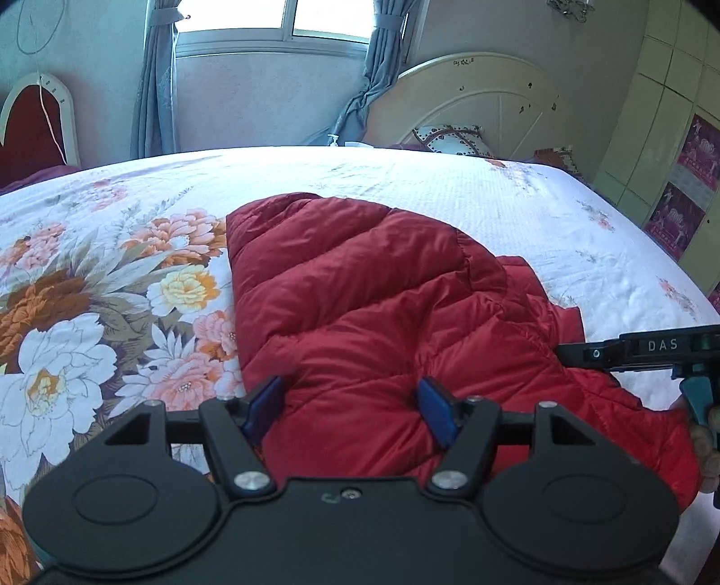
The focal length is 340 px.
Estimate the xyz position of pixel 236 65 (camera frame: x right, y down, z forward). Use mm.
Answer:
(-463, -966, 1029)

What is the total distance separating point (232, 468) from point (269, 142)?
4.910 ft

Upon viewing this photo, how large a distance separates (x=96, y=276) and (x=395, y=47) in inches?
54.70

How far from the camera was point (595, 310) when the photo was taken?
1.107 ft

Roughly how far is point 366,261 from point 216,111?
1.336 meters

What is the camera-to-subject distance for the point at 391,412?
5.66 inches

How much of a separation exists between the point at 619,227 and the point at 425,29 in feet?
3.995

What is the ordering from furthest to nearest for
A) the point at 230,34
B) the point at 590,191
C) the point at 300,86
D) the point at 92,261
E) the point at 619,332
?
the point at 300,86
the point at 230,34
the point at 590,191
the point at 619,332
the point at 92,261

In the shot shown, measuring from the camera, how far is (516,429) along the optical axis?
89 millimetres

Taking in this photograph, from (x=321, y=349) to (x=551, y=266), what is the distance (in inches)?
14.53

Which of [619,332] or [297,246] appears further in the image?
[619,332]

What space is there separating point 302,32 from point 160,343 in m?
1.430

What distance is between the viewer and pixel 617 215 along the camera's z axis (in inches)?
26.36

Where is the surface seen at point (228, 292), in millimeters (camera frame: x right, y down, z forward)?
(-102, -12, 265)

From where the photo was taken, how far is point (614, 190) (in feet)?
6.396

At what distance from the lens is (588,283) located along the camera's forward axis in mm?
382

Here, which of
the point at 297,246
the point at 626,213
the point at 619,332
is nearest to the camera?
the point at 297,246

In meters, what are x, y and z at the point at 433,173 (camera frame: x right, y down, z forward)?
(0.143, -0.236, 0.551)

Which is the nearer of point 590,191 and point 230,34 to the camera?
point 590,191

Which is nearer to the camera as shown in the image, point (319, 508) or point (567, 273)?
point (319, 508)

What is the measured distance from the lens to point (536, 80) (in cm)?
134.5

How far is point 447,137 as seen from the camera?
4.537 ft

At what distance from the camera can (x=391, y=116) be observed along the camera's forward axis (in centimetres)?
132.7
